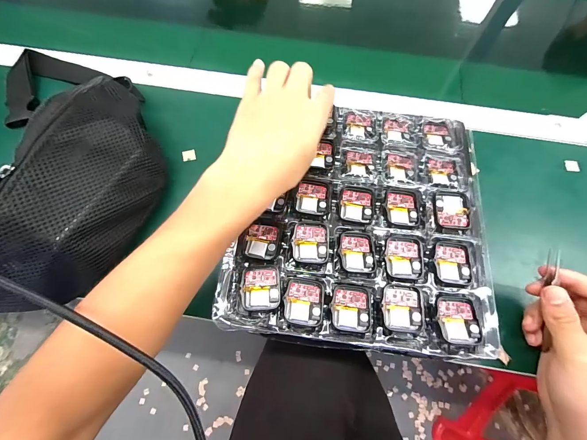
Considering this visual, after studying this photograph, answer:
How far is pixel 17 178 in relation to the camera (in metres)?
0.24

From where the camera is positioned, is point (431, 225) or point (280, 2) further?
point (280, 2)

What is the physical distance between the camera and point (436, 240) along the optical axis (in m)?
0.29

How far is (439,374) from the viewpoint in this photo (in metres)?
0.93

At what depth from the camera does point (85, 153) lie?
0.898 ft

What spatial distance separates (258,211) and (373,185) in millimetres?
149

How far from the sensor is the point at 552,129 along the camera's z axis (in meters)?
0.40

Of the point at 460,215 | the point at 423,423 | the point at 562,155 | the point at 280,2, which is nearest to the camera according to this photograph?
the point at 460,215

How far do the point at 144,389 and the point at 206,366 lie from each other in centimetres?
18.6

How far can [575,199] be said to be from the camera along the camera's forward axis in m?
0.36

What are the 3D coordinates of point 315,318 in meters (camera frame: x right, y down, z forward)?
(0.021, 0.091, 0.265)

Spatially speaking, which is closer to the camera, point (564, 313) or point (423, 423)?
point (564, 313)

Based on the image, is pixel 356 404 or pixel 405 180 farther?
pixel 356 404

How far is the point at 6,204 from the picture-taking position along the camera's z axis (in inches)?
9.05

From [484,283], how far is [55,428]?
1.201ft

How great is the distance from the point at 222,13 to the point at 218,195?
1.16 m

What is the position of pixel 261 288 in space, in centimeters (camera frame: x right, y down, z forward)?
(-3.0, 6.6, 27.5)

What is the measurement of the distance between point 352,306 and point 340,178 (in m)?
0.14

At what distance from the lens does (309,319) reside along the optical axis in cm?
26.6

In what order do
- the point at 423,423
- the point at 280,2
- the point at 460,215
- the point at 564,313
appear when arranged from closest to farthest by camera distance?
the point at 564,313
the point at 460,215
the point at 423,423
the point at 280,2

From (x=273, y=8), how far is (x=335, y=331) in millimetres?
1297

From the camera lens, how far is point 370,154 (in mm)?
346

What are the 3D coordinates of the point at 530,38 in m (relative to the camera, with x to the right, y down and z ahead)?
(0.930, -0.711, 1.121)
